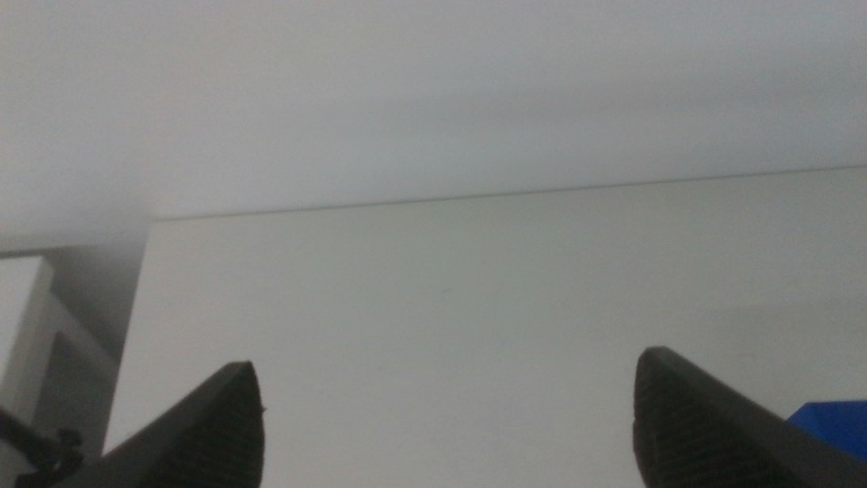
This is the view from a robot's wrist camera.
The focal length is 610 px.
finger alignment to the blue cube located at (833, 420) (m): 0.236 right, 0.158 down
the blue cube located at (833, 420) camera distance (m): 0.368
